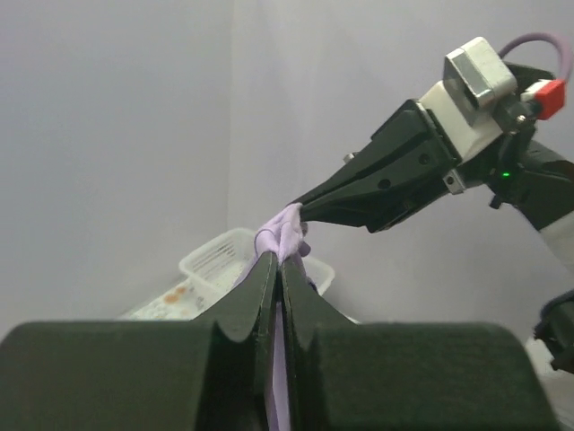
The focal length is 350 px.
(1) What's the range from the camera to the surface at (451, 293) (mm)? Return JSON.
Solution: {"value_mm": 805}
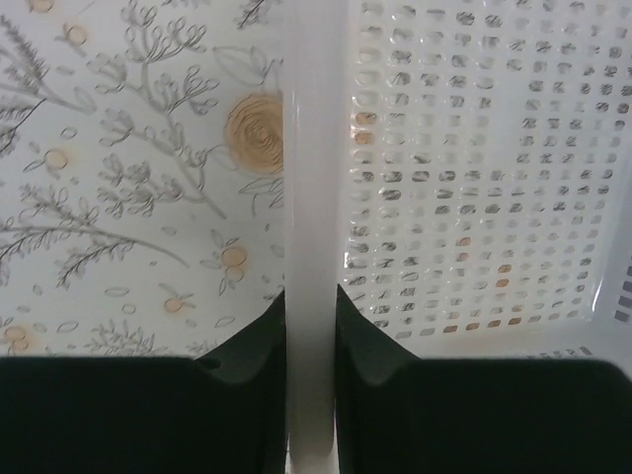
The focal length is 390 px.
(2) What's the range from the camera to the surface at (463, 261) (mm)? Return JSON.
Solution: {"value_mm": 221}
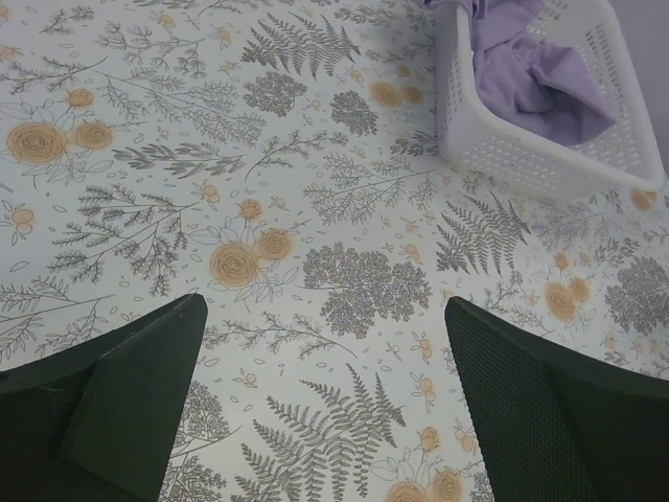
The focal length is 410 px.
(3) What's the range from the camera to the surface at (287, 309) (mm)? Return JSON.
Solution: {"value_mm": 344}
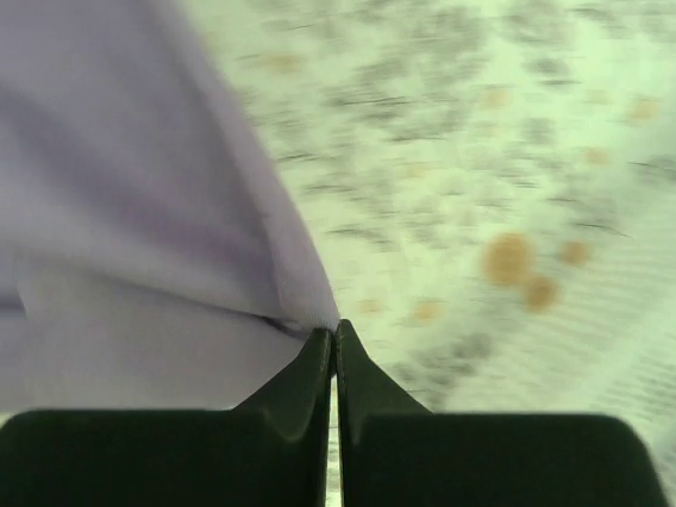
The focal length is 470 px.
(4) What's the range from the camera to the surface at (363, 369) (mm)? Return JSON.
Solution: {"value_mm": 99}
